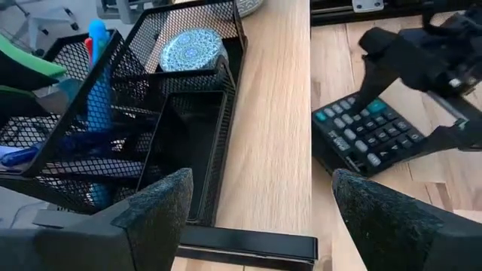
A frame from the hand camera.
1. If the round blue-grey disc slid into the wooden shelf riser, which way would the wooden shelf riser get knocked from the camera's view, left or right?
Right.
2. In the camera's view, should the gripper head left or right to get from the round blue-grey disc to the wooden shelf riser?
Right.
